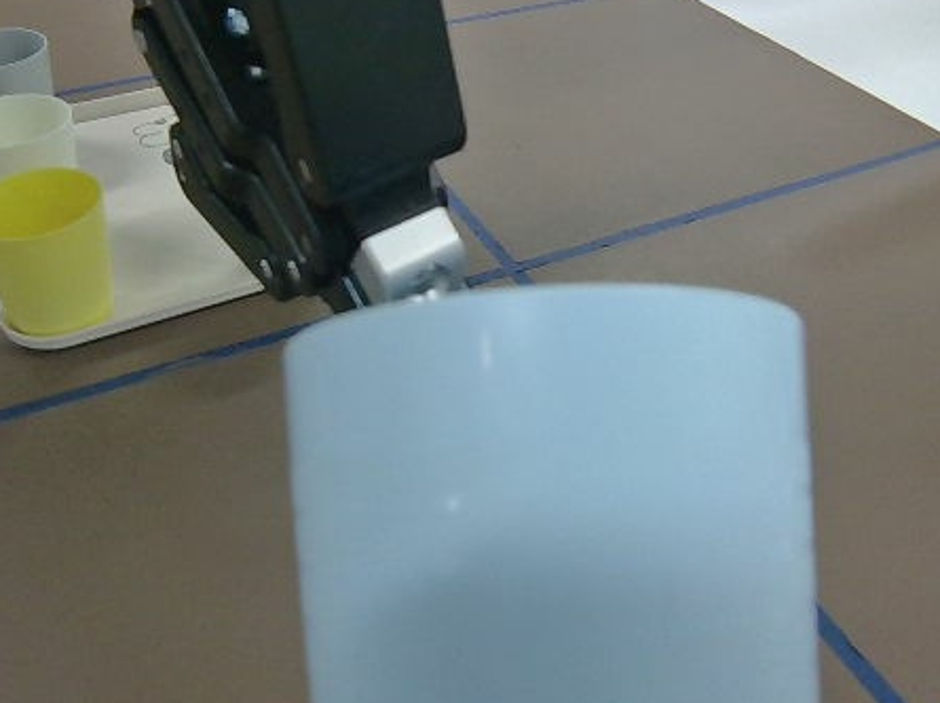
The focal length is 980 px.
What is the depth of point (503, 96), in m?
0.854
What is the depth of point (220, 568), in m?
0.449
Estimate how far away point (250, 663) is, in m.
0.410
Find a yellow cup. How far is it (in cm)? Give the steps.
Pixel: (49, 207)
Edges: (24, 172), (57, 335)
Apparent size = √((57 - 24)² + (335 - 172)²) = 166 px
Actual size ≈ 9.9 cm
Distance = focal length · actual size / apparent size = 980 · 9.9 / 166 = 58.4 cm
